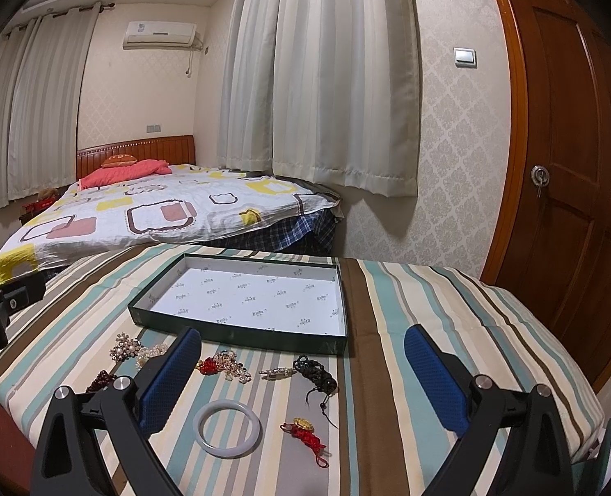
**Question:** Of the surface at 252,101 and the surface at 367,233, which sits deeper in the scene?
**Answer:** The surface at 252,101 is further away.

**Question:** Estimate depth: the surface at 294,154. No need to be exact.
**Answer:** The surface at 294,154 sits about 1.24 metres away.

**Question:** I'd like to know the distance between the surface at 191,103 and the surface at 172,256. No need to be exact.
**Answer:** 2.72 metres or so.

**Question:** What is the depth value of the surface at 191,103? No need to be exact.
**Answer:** About 2.40 metres.

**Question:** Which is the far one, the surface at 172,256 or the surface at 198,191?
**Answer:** It's the surface at 198,191.

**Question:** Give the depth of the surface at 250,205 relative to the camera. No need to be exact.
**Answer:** Somewhere near 0.99 metres.

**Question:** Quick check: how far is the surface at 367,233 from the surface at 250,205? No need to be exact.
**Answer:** It's about 0.53 metres.

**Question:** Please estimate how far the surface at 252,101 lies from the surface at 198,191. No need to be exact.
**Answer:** About 0.70 metres, straight-line.

